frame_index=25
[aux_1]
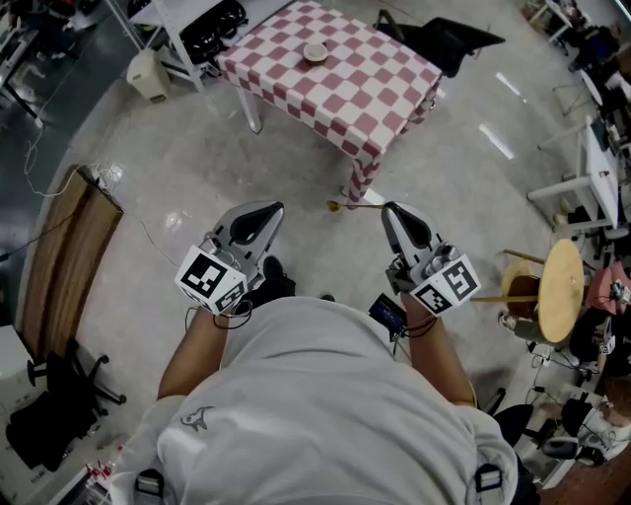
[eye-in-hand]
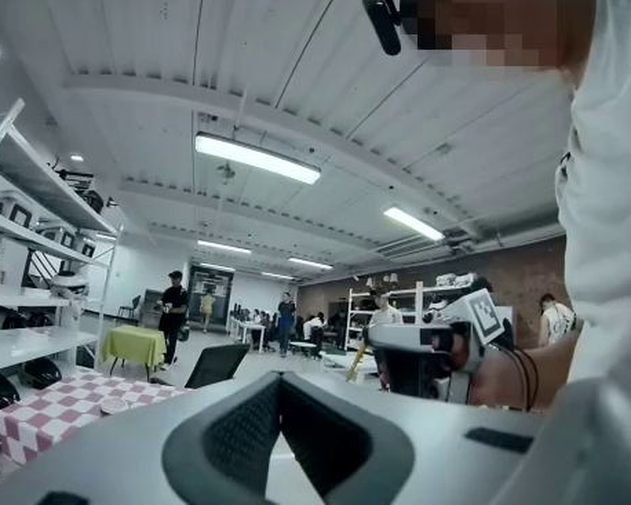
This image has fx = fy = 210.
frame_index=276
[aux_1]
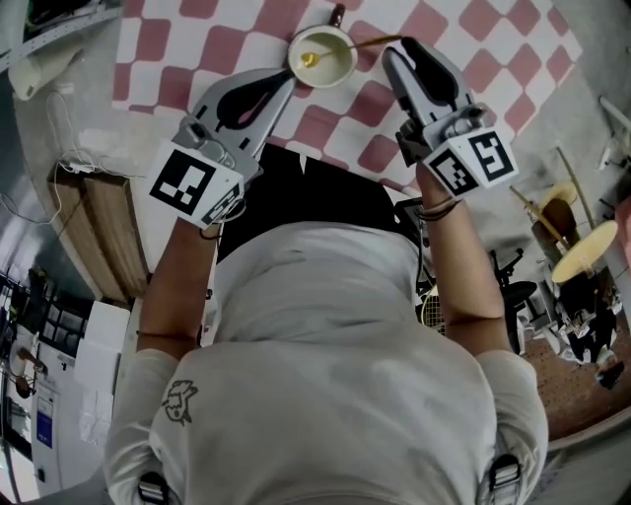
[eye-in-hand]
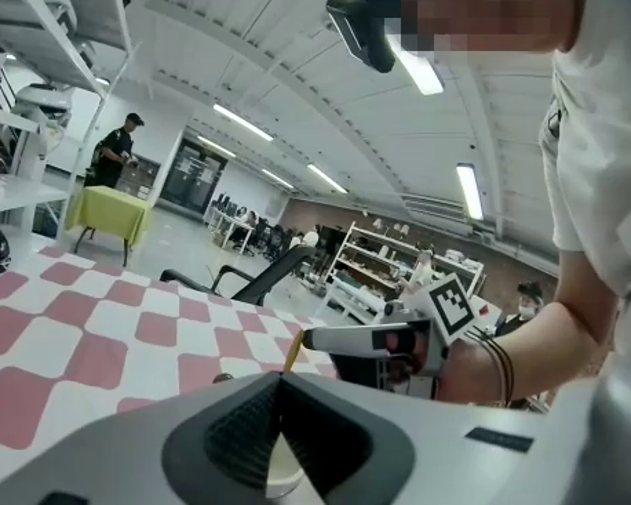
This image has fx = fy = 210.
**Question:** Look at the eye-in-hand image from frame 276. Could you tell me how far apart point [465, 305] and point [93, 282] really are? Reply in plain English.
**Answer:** The distance from point [465, 305] to point [93, 282] is 0.57 m.

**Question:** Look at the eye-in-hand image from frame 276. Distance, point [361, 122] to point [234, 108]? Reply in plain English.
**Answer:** The estimated distance from point [234, 108] to point [361, 122] is 2.51 m.

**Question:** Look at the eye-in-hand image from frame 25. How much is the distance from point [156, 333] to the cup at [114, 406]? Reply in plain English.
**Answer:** The straight-line distance between point [156, 333] and the cup at [114, 406] is 2.49 m.

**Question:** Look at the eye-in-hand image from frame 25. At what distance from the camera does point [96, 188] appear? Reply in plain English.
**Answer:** The z-distance from the camera to point [96, 188] is 1.92 m.

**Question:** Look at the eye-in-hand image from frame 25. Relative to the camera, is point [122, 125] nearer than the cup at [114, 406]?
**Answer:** No

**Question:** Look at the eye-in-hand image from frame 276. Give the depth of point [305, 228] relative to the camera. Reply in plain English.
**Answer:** Along the camera's viewing axis, point [305, 228] is 5.26 m out.

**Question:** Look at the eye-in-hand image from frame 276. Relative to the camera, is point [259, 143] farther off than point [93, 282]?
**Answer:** Yes

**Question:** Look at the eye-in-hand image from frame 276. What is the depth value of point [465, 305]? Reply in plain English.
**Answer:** The depth of point [465, 305] is 0.22 m.

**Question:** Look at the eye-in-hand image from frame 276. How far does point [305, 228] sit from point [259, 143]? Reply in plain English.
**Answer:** The distance from point [259, 143] to point [305, 228] is 2.37 m.

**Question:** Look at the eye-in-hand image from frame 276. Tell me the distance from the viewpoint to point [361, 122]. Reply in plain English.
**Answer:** Point [361, 122] is at a depth of 2.84 m.

